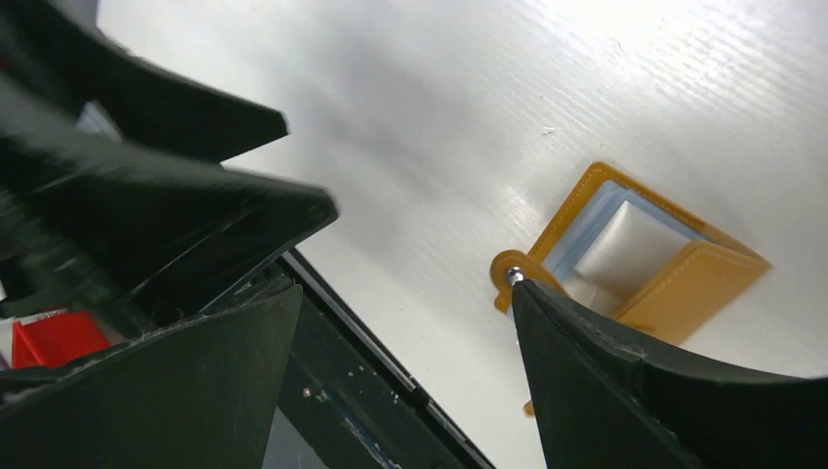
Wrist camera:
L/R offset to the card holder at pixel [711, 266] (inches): 5.2 to the right
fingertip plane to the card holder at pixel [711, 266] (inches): 0.9
